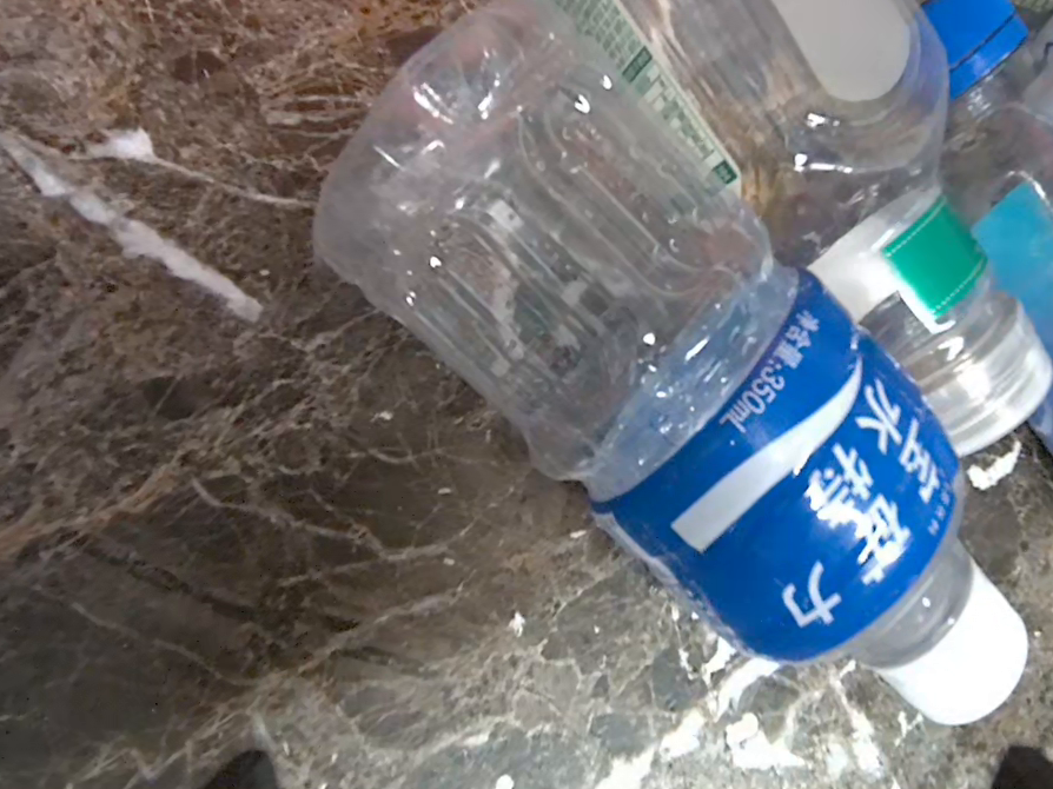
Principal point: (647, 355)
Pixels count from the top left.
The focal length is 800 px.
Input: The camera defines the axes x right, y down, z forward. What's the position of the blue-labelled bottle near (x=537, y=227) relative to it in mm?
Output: -15, -17, 132
